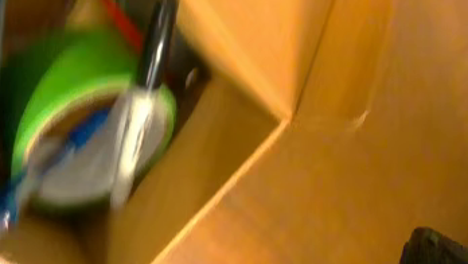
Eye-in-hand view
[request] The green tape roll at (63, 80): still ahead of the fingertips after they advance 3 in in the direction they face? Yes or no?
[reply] Yes
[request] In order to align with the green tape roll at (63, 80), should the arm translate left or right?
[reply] For the green tape roll at (63, 80), it's left.
